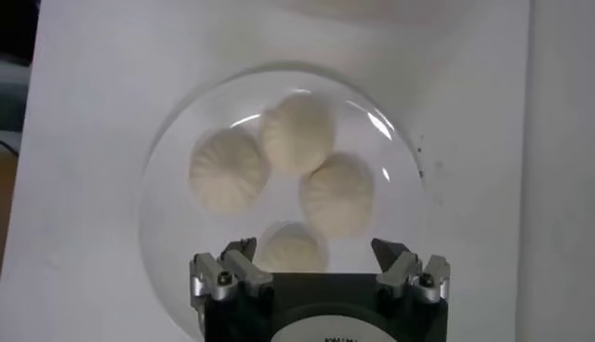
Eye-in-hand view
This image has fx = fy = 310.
Q1. Between point (580,197) and point (210,133), what's closest to the camera? Reply in plain English.
A1. Depth-wise, of point (580,197) and point (210,133), the nearer is point (210,133).

Q2. Between point (501,74) and point (63,22), what's closest to the camera? Reply in plain English.
A2. Depth-wise, of point (501,74) and point (63,22), the nearer is point (63,22).

Q3. Between point (184,183) and point (578,128), what's closest to the camera? Reply in plain English.
A3. Depth-wise, of point (184,183) and point (578,128), the nearer is point (184,183).

Q4. In this picture, how far from the camera is point (345,196)? Reply in plain English.
A4. The camera sees point (345,196) at a depth of 361 millimeters.

